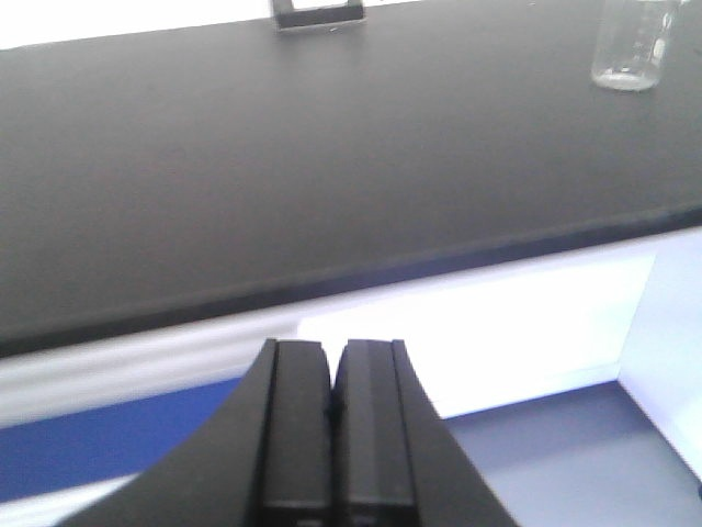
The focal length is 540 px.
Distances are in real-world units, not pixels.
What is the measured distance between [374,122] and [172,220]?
0.730ft

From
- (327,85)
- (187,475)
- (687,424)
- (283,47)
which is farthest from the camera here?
(687,424)

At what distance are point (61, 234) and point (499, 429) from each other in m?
1.073

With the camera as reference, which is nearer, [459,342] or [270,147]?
[270,147]

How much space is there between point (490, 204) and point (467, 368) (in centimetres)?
78.1

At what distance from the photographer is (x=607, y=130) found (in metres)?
0.479

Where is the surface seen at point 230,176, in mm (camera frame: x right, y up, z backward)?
(-92, 54, -466)

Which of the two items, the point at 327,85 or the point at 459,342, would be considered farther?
the point at 459,342

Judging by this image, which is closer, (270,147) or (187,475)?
(187,475)

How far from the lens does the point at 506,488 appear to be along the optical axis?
1097 mm

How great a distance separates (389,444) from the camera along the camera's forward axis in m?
0.084

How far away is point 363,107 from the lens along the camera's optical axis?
1.860 ft

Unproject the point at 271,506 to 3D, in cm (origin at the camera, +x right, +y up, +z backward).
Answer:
(-0.9, -3.7, -7.6)

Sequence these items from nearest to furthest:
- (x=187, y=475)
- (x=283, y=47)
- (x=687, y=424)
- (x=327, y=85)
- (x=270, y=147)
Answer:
1. (x=187, y=475)
2. (x=270, y=147)
3. (x=327, y=85)
4. (x=283, y=47)
5. (x=687, y=424)

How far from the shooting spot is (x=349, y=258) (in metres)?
0.359

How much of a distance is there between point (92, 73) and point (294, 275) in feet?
1.818

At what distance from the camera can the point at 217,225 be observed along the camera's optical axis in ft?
1.327

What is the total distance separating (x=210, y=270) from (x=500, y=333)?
0.834m

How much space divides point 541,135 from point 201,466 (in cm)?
46.8

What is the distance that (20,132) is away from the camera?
1.917 feet

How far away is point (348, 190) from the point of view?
430 millimetres

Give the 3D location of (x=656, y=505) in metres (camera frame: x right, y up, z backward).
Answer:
(0.603, -0.505, -1.030)

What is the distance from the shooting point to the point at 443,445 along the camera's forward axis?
8.4 cm
